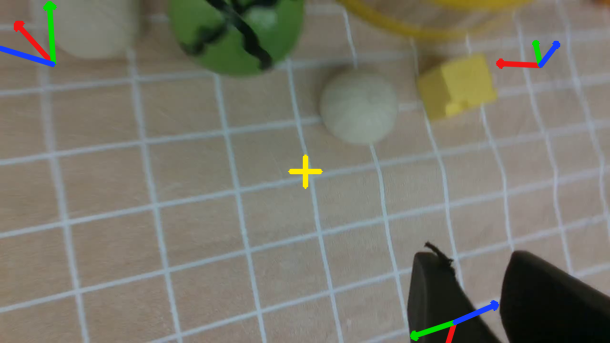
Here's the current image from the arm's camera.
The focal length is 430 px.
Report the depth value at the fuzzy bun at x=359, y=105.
~0.263 metres
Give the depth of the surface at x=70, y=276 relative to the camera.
~0.241 metres
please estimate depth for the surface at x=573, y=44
~0.353 metres
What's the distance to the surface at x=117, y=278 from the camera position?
~0.247 metres
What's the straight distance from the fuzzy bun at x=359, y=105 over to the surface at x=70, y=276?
~0.192 metres
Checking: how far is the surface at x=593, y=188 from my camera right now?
~0.344 metres
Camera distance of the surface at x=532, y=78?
~0.338 metres
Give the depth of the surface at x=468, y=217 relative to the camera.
~0.310 metres
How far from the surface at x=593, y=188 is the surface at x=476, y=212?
~0.112 metres
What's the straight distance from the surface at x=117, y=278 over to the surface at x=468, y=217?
~0.234 metres
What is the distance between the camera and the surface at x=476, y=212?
~0.312 metres
